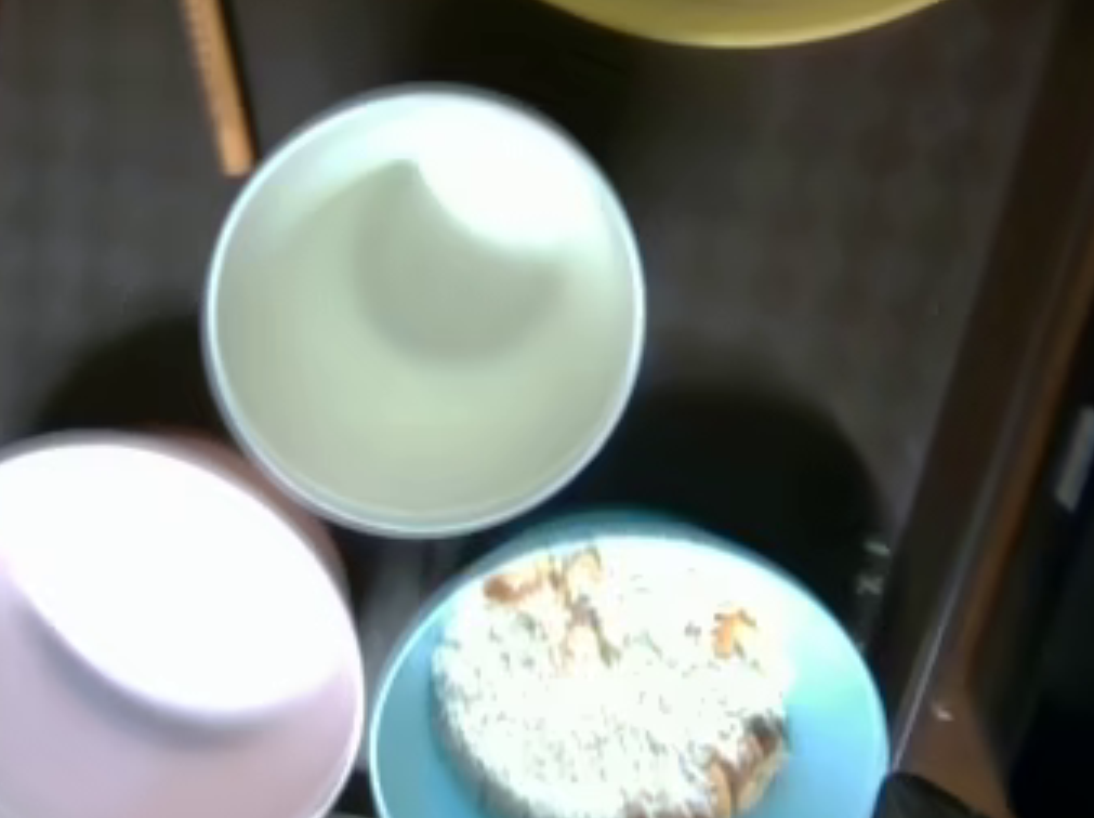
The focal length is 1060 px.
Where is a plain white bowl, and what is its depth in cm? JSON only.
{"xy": [423, 303], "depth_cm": 26.0}
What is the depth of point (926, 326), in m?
0.253
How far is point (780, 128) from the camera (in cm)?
24.3
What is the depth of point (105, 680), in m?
0.307
